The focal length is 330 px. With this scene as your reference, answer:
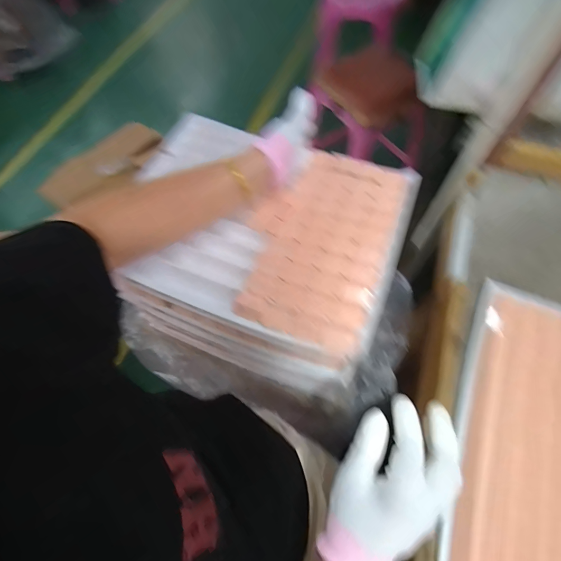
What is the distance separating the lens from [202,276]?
45.1cm

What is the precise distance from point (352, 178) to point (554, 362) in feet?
1.181

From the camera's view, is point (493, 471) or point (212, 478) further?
point (212, 478)

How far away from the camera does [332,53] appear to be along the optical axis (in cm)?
144.8

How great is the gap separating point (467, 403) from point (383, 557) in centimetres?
22.4

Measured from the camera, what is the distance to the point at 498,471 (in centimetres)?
37.0

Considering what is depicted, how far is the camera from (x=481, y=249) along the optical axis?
526 mm

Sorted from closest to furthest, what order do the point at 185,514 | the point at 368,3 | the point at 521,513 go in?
1. the point at 185,514
2. the point at 521,513
3. the point at 368,3

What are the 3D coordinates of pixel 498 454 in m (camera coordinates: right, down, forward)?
(0.250, 0.199, 0.378)

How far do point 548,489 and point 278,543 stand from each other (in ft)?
1.053

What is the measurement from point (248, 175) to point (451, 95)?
1.195 feet

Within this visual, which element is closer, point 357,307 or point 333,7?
point 357,307

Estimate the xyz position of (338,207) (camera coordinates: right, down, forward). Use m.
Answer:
(0.082, -0.103, 0.466)

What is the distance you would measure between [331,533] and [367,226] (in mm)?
343

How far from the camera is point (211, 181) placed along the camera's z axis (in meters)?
0.380

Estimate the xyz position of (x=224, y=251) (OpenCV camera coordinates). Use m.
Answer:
(-0.078, -0.040, 0.459)

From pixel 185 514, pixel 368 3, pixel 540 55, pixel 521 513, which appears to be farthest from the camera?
pixel 368 3

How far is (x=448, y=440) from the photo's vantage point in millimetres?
270

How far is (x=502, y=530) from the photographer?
13.61 inches

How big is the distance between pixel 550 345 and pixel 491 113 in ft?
1.168

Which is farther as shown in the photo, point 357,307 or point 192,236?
point 192,236

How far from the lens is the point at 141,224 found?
14.31 inches

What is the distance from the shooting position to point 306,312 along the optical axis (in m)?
0.402
